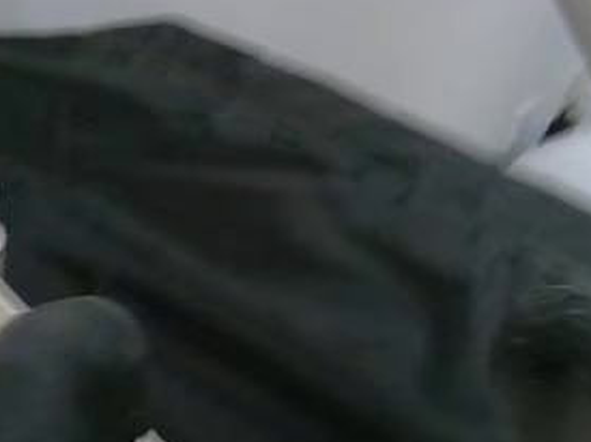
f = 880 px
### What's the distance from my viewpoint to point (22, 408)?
2.7 in

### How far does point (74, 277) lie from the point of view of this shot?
13.9 in

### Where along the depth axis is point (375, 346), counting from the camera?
14.3 in

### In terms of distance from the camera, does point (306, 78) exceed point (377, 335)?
Yes

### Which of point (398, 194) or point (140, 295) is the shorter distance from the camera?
Point (140, 295)

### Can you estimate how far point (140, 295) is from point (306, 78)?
13.5 in

